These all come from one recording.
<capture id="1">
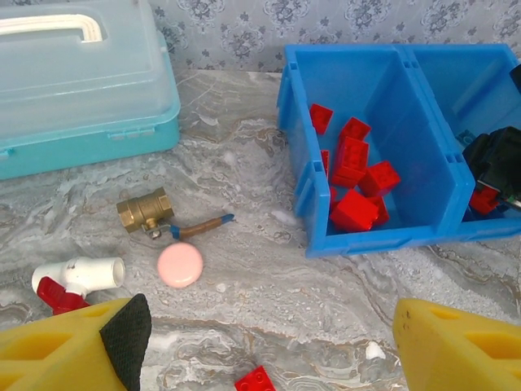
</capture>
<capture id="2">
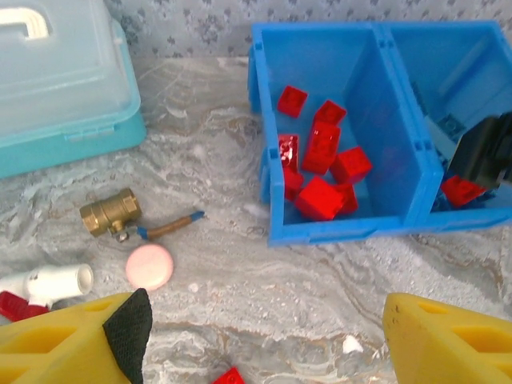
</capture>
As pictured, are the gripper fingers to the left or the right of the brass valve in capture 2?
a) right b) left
a

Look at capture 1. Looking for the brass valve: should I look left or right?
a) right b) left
b

